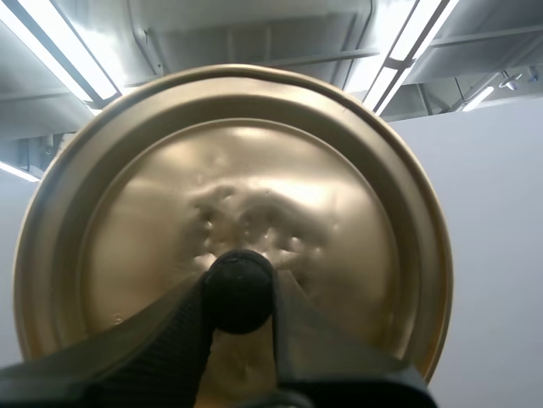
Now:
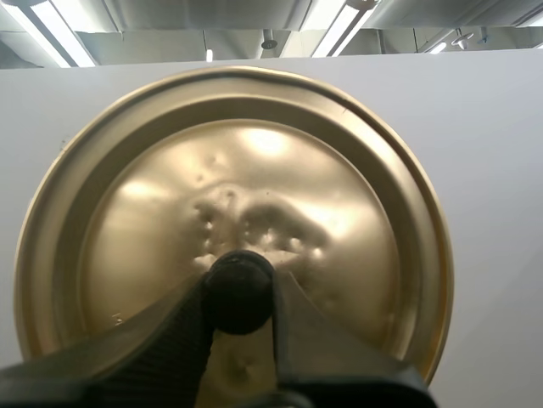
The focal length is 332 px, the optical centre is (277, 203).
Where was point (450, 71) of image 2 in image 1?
[511, 120]
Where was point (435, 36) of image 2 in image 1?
[480, 82]
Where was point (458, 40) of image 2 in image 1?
[506, 82]
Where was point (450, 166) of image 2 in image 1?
[529, 218]
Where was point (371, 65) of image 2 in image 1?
[424, 124]
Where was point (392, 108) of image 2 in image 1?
[453, 164]
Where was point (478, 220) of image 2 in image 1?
out of view
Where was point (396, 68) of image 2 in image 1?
[452, 124]
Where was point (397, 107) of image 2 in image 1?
[459, 162]
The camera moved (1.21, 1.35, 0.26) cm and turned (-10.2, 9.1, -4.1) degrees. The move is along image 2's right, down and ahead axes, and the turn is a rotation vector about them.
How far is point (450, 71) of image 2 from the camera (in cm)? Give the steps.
In image 1: (511, 120)
Lens distortion: small
Corrected for the turn = (511, 120) rotated by (10.2, -9.1, 4.1) degrees = (456, 80)
Parallax in y = 80 − 71 = 9 px, too small to triangulate
Estimated depth ≈ 48.1 cm
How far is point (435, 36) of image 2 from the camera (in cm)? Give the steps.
In image 1: (480, 82)
Lens distortion: small
Corrected for the turn = (480, 82) rotated by (10.2, -9.1, 4.1) degrees = (436, 37)
Parallax in x = 436 − 435 = 1 px, too small to triangulate
Estimated depth ≈ 347.9 cm
